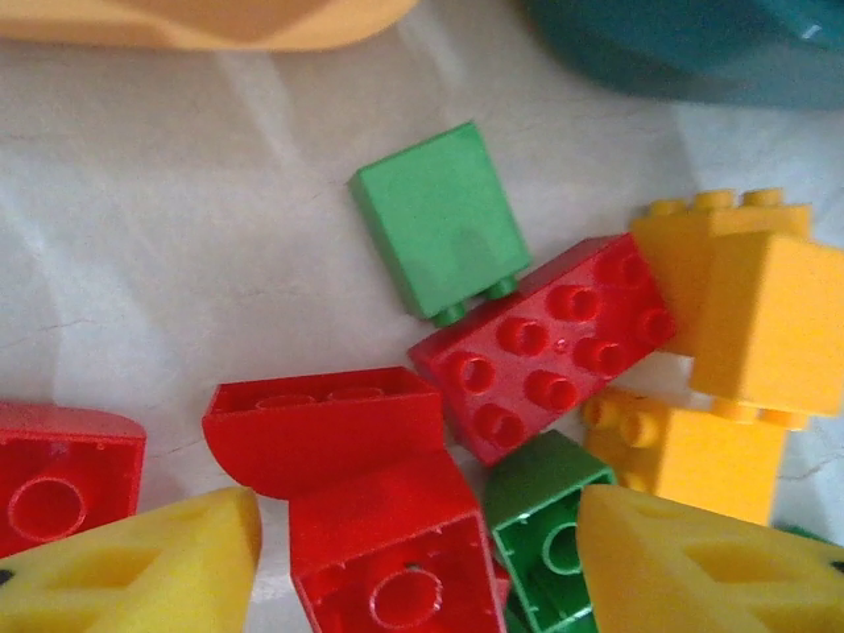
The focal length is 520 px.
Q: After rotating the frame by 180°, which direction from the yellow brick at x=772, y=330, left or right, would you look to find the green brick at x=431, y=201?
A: right
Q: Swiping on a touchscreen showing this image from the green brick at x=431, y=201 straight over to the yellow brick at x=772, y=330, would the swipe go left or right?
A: right
